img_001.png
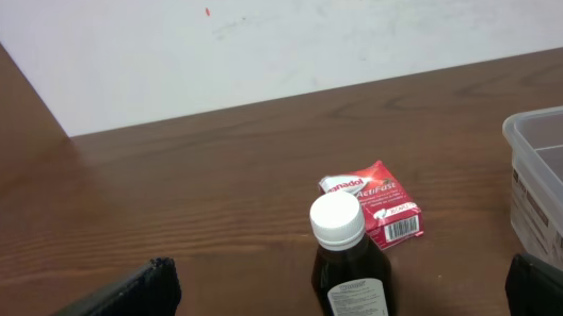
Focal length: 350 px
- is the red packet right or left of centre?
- right
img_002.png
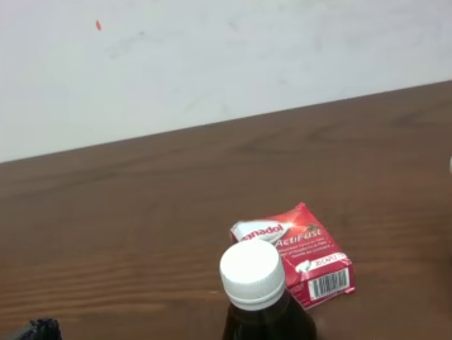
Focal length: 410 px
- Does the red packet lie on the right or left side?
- right
